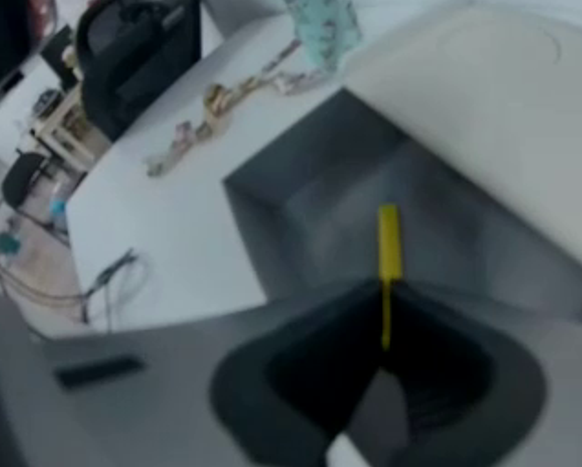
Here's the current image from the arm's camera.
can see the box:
true
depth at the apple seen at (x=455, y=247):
no apple visible
